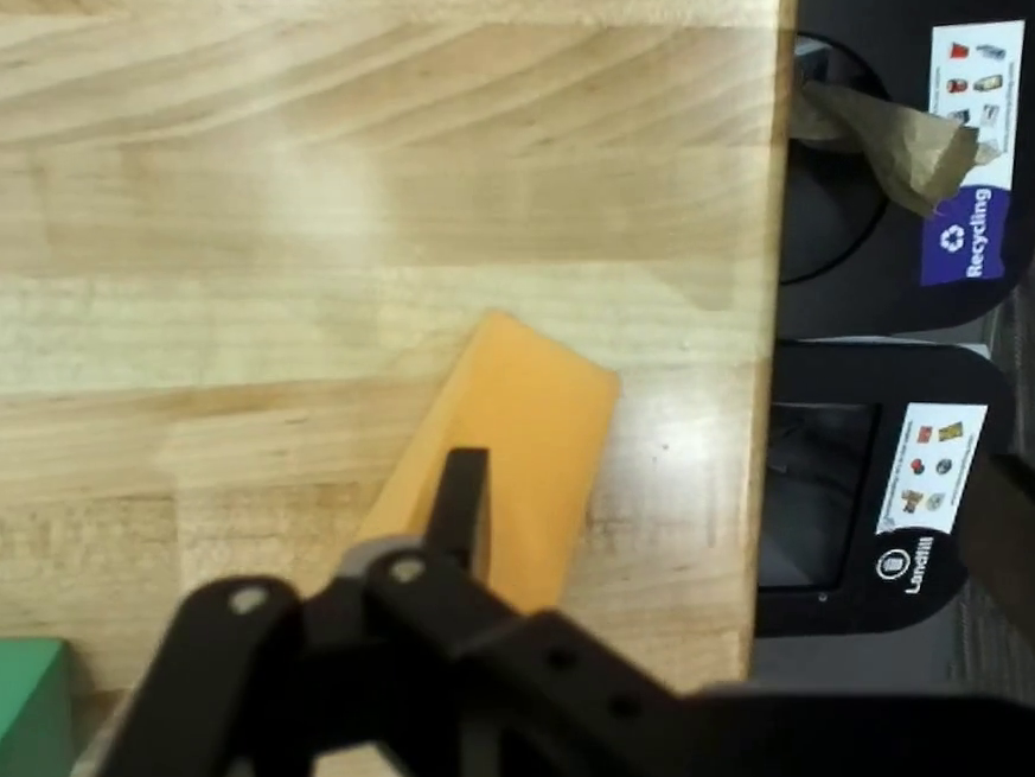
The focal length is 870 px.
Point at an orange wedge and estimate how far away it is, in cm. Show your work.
Pixel: (534, 446)
Edges: (420, 424), (590, 495)
Apparent span = √((590 - 420)² + (495 - 424)²) = 184 px
True span ≈ 4.2 cm
Distance from the camera = focal length · true span / apparent span = 870 · 4.2 / 184 = 19.9 cm
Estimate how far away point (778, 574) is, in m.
0.860
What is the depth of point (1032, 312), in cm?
142.2
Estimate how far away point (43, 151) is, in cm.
18.7
